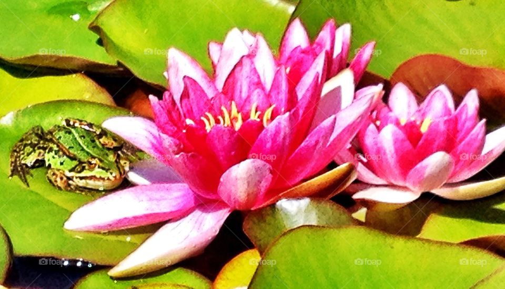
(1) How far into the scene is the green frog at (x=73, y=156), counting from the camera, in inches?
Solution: It's 16.6 in away.
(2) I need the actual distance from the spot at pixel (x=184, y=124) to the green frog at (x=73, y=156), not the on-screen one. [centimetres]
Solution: Close to 10.5 cm.
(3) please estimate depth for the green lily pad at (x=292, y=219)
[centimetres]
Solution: The camera is 33.8 cm from the green lily pad at (x=292, y=219).
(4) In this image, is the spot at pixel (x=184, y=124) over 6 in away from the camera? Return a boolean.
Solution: True
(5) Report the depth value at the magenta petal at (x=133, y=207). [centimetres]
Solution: 34.7 cm from the camera.
